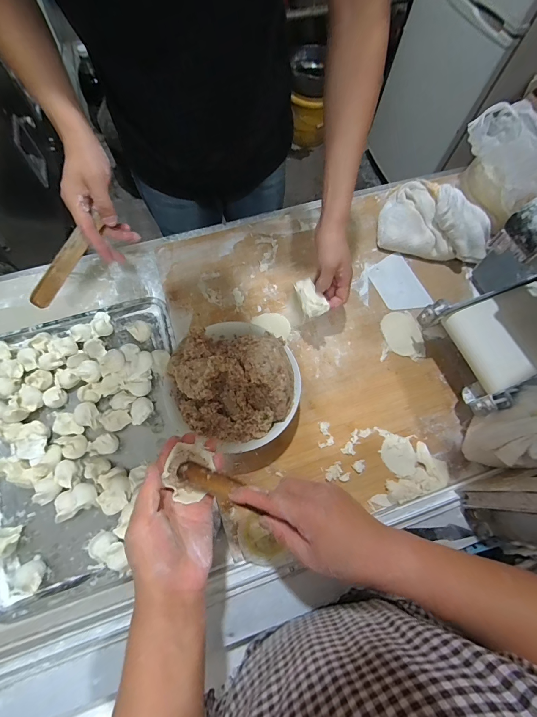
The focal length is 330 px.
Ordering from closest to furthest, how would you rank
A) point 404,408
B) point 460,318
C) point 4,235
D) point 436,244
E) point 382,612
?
point 382,612, point 460,318, point 404,408, point 436,244, point 4,235

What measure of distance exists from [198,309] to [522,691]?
0.564m

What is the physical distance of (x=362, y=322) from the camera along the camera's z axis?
0.598 meters

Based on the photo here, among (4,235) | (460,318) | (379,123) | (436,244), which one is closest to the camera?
(460,318)

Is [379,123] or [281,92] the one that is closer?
[281,92]

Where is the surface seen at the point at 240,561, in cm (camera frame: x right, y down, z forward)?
(-3.8, 28.0, 45.3)

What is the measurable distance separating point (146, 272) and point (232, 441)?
0.395m

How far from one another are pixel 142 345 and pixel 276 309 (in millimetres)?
252

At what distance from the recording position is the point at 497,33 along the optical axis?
100.5 centimetres

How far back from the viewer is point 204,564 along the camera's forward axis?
297mm

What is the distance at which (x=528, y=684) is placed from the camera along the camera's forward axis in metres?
0.197

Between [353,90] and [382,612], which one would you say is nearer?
[382,612]

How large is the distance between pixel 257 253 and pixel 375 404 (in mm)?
357

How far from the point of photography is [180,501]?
34.2 cm

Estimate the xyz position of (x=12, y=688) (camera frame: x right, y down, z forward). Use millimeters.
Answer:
(-299, 386, 384)

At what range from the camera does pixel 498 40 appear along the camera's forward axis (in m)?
1.009

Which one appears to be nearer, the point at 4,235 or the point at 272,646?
the point at 272,646

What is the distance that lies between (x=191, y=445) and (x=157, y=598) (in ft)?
0.481

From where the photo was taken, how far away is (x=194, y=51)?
1.485ft

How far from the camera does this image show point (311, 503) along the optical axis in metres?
0.303

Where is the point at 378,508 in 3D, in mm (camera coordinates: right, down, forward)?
(160, 218, 478)

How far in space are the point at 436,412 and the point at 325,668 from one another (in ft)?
1.286

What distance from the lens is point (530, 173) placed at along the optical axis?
1.705ft
